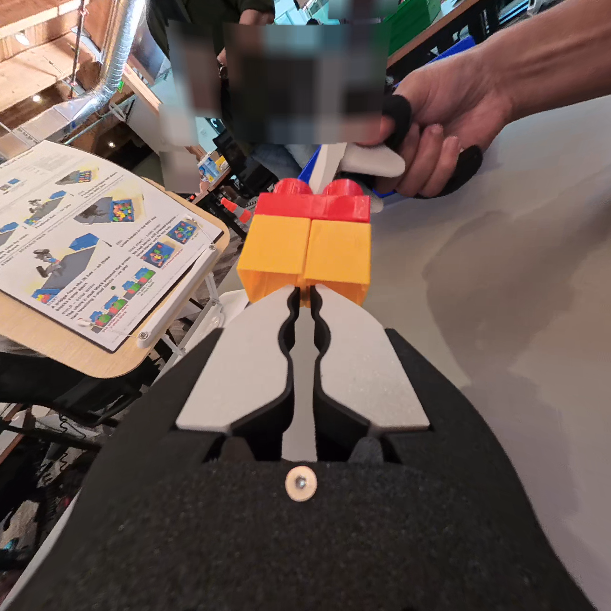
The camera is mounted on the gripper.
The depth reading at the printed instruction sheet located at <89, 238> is 42.5 cm.
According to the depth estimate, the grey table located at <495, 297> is 23.5 cm from the camera.
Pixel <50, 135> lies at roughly 399.4 cm from the camera.
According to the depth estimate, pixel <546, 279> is 21.7 cm from the camera.
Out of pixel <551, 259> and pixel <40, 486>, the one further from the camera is pixel <40, 486>.
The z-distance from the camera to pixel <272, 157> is 143.6 cm.
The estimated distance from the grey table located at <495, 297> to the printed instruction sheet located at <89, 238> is 57.5 cm.
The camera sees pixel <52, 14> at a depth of 313.1 cm.
